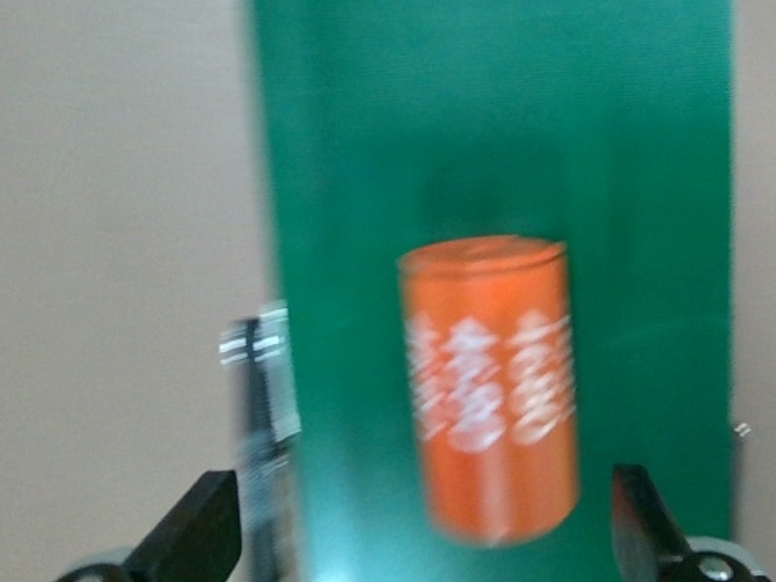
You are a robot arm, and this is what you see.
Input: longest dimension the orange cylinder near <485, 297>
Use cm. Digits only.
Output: 9.6
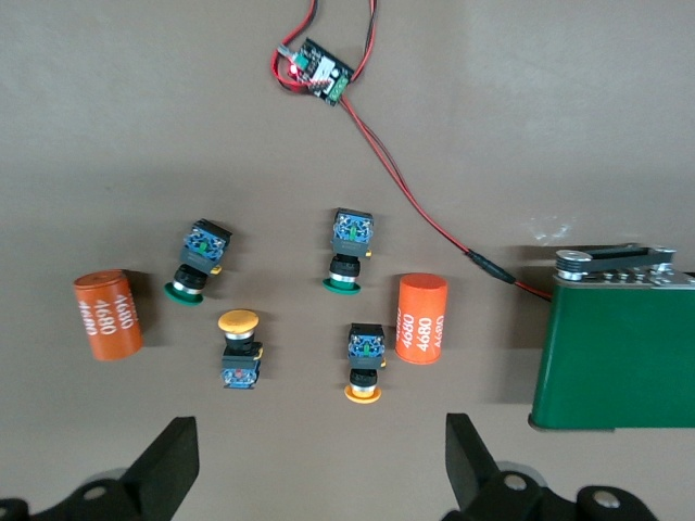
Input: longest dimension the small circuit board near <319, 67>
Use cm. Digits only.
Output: 5.0
